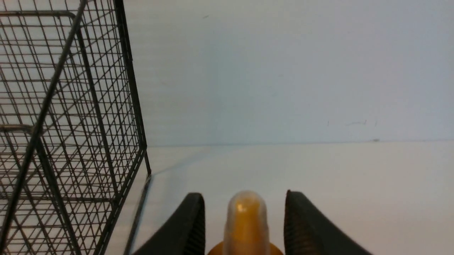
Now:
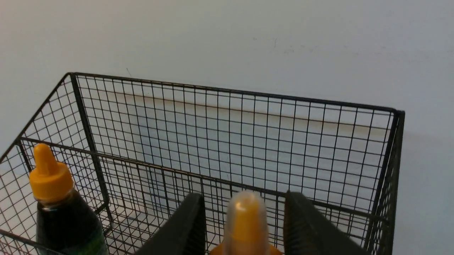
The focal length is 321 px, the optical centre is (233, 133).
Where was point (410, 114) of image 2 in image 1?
out of view
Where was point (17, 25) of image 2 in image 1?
out of view
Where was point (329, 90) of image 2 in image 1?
out of view
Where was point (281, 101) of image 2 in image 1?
out of view
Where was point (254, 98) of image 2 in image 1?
out of view
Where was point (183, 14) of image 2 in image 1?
out of view
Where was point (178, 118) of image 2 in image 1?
out of view
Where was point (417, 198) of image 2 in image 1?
[186, 64]
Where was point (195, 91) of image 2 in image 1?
out of view
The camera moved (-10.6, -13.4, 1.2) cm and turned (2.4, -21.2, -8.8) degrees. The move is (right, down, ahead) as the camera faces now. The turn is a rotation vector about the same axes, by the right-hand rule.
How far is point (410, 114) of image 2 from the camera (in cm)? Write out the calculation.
Match in image 1: out of view, so can't triangulate
Estimated depth ~ 31.9 cm
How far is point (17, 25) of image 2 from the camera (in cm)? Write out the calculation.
Match in image 1: out of view, so can't triangulate
Estimated depth ~ 47.0 cm
